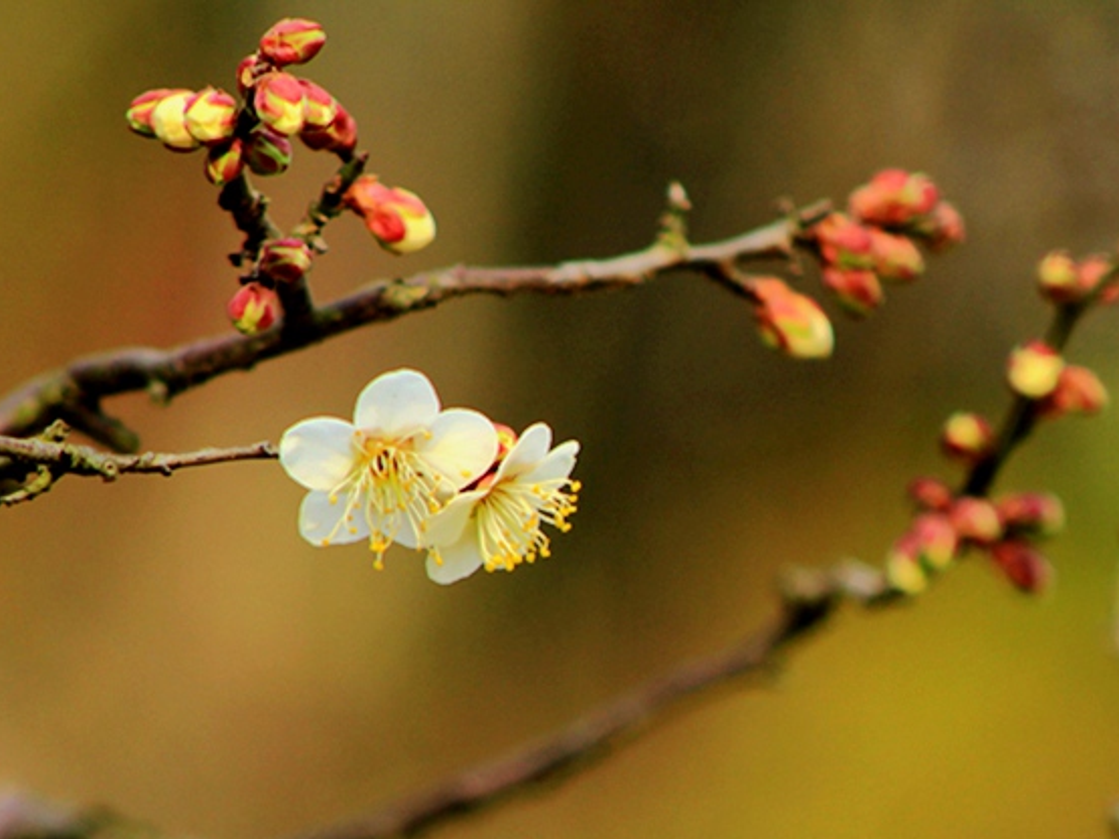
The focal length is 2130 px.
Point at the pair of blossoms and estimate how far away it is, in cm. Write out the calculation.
Position in the image: (430, 478)
Endpoints: (277, 454), (571, 507)
Apparent span = sqrt((571 - 277)^2 + (507 - 454)^2) = 299 px
Real span: about 4.2 cm
Distance = focal length * real span / apparent span = 2130 * 4.2 / 299 = 29.9 cm
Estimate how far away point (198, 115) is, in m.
0.26
